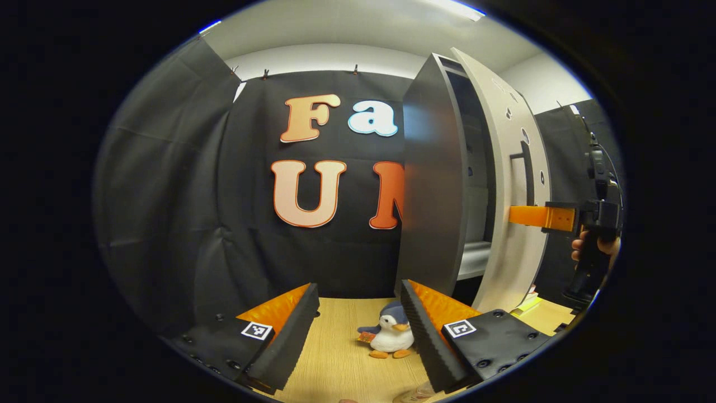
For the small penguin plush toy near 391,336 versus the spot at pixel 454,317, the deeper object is the small penguin plush toy near 391,336.
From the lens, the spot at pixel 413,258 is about 19.3 inches away.
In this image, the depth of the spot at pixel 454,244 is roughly 11.8 inches.
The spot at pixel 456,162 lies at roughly 11.9 inches from the camera.
